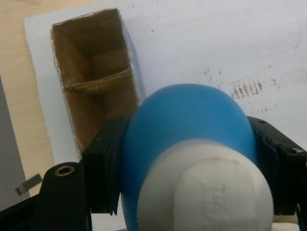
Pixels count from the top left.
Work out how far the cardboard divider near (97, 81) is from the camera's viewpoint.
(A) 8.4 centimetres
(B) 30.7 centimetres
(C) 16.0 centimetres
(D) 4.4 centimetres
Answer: B
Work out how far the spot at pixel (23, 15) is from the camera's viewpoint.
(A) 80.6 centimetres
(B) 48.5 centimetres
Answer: B
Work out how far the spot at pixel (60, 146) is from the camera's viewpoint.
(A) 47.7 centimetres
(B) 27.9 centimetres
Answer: A
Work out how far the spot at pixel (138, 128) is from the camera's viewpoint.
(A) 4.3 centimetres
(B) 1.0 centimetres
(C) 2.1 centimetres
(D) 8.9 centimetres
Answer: D
